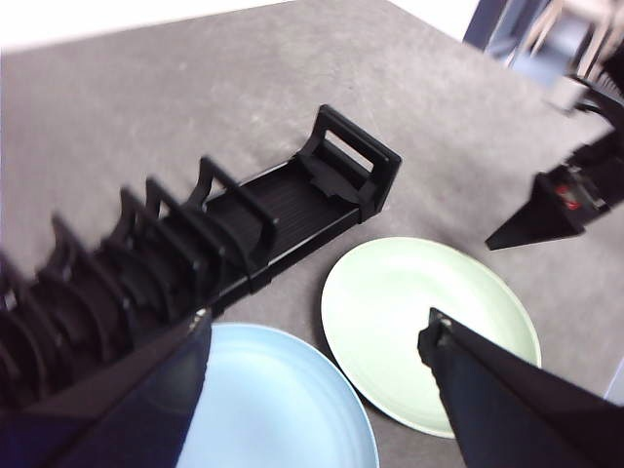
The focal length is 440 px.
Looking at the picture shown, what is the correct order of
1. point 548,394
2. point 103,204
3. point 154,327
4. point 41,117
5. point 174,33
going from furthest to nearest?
point 174,33
point 41,117
point 103,204
point 154,327
point 548,394

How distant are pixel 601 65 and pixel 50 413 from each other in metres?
0.403

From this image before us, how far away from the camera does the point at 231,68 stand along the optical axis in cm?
66.2

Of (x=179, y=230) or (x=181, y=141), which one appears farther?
(x=181, y=141)

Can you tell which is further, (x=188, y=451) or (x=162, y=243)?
(x=162, y=243)

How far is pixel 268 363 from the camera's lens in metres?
0.360

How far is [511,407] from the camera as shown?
86 millimetres

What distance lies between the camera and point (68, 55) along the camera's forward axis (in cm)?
60.7

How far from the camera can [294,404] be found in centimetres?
34.3

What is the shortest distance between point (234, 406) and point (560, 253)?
411 mm

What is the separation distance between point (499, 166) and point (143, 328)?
0.510m

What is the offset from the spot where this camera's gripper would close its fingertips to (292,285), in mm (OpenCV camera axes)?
(-26, 22, 293)

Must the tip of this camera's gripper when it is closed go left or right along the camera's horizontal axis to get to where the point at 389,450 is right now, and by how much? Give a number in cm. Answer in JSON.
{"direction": "right", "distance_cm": 5.3}

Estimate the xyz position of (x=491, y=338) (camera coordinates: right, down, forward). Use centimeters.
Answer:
(16.4, 10.0, 42.4)

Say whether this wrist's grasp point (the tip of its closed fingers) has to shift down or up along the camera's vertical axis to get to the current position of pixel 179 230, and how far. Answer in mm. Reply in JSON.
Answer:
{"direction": "up", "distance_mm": 30}

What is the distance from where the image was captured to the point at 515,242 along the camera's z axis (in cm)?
41.1

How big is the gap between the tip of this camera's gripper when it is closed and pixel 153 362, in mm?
51

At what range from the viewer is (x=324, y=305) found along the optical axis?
399mm

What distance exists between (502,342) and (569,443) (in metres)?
0.384

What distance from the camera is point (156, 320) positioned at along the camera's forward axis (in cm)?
35.9

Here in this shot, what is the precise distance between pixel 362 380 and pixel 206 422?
0.410 ft

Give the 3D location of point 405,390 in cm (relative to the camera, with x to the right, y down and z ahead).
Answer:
(7.1, 13.0, 37.1)

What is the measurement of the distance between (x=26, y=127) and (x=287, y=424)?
1.431ft

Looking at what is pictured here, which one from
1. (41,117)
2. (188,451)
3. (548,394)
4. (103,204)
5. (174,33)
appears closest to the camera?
(548,394)

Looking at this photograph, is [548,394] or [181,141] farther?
[181,141]

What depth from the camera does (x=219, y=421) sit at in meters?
0.330

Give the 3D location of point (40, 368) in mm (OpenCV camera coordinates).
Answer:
(-194, 93, 309)
